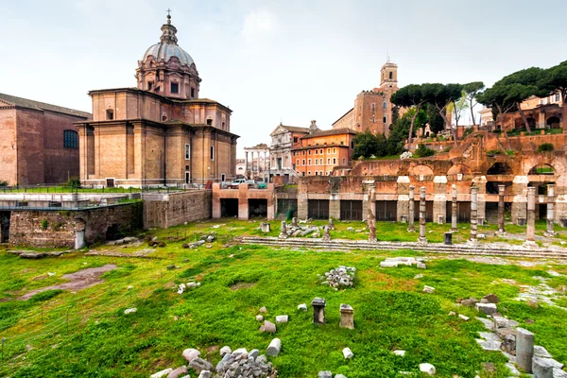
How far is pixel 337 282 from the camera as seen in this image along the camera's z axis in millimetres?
11555

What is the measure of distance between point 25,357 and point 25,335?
1280 millimetres

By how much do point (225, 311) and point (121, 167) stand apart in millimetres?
28550

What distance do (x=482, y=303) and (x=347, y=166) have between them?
3762cm

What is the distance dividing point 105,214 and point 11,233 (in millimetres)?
5617

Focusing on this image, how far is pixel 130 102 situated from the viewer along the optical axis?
109 ft

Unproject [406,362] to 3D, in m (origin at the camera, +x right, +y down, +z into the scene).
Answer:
(2.85, 4.01, 6.86)

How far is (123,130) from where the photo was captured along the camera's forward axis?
32438 millimetres

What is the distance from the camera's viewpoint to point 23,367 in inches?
283

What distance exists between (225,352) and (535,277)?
44.4 feet

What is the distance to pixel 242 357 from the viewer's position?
22.9 ft

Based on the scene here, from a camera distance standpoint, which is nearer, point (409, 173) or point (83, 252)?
point (83, 252)

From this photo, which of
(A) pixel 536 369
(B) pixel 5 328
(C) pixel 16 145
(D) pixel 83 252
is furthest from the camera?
(C) pixel 16 145

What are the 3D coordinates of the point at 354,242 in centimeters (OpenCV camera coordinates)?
(461, 345, 1916)

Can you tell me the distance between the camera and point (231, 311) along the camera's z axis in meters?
9.61

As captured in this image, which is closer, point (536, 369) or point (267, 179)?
point (536, 369)

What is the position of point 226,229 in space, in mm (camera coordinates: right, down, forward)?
(-4653, 3269, 24141)

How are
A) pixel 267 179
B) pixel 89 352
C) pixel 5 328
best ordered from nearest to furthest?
1. pixel 89 352
2. pixel 5 328
3. pixel 267 179

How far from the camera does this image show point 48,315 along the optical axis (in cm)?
981

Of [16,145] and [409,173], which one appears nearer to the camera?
[409,173]

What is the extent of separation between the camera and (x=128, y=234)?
21906 millimetres

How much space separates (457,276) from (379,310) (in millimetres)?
5636

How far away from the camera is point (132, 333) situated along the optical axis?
855 cm
